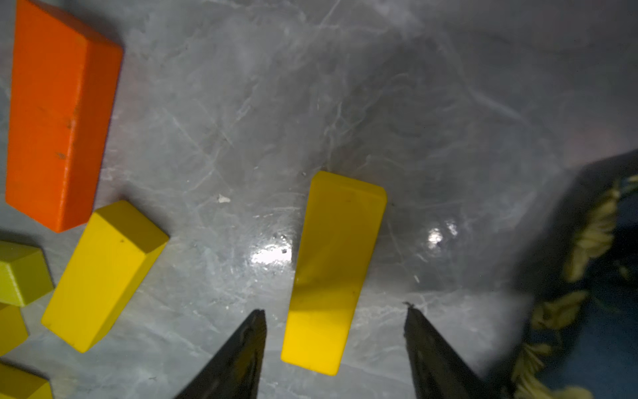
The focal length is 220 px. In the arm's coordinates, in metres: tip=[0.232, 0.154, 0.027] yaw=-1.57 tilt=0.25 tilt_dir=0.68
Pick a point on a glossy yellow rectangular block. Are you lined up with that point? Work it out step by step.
Glossy yellow rectangular block: at (334, 263)
Going straight down, the gripper lands at: (328, 315)
Offset right in the image ≈ 0.003 m
Offset up in the image ≈ 0.024 m
Image right, in the arm's axes = (cos(yaw), sin(yaw)) = (cos(-1.57), sin(-1.57)) = (0.001, -1.000)
Image up, in the arm's axes = (-sin(yaw), cos(yaw)) = (1.000, 0.001)
Move = offset right * image right + offset up * image up = 0.003 * (0.001, -1.000) + 0.024 * (1.000, 0.001) = (0.024, -0.003) m
Target = tip + move = (0.232, 0.154) + (0.024, -0.003) = (0.256, 0.151) m
Distance to move = sqrt(0.024^2 + (-0.003)^2) = 0.024 m
Lined up (within 0.02 m)? 0.024 >= 0.02, so no
